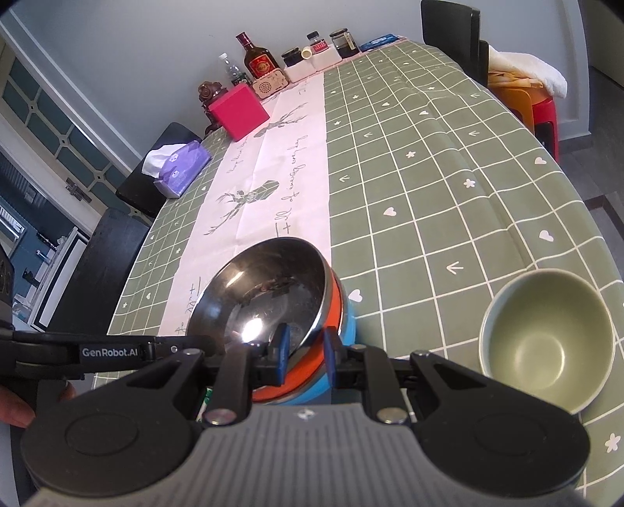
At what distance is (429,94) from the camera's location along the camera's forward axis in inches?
16.27

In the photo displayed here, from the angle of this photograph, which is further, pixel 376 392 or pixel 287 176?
pixel 287 176

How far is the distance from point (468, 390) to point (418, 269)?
209 millimetres

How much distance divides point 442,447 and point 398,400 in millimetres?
19

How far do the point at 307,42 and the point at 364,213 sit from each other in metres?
0.84

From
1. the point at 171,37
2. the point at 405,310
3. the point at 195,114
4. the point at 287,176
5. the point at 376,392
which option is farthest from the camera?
the point at 195,114

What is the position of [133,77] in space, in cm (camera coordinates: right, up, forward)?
(-72.5, 77.2, 86.9)

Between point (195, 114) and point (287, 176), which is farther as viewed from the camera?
point (195, 114)

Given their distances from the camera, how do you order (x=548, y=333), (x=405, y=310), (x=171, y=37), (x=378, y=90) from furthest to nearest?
(x=171, y=37)
(x=378, y=90)
(x=405, y=310)
(x=548, y=333)

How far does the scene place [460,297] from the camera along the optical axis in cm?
22.1

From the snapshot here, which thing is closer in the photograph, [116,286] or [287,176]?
[287,176]

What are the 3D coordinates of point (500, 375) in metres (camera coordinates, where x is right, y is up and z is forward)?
(0.141, -0.082, 0.168)

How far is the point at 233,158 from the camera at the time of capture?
0.66m

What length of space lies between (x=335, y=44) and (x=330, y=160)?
0.65 m

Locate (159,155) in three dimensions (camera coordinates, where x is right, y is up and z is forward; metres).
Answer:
(-0.402, 0.294, 0.681)

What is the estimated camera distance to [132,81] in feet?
2.89

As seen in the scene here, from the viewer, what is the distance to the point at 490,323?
156mm

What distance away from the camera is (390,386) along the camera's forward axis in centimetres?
6.9

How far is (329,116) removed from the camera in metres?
0.54

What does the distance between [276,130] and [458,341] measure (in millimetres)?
598

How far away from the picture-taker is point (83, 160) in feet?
4.39

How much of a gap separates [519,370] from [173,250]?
57.7 centimetres

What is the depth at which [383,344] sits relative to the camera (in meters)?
0.23
